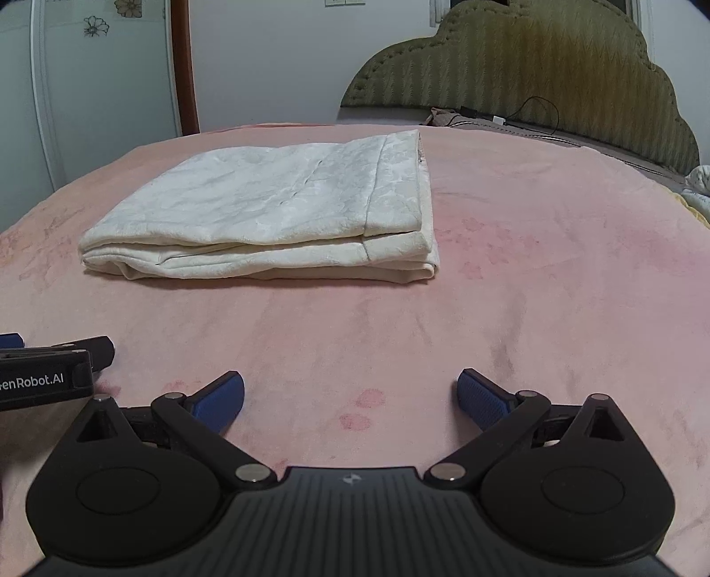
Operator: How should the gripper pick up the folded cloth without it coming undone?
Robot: Grip all its layers together at an edge and lift slowly, keeping it level and supported.
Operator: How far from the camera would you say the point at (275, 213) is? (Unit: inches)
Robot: 8in
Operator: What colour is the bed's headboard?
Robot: Olive green
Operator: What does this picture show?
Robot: A robot gripper is in front of a bed, where a folded piece of fabric lies on the bedding.
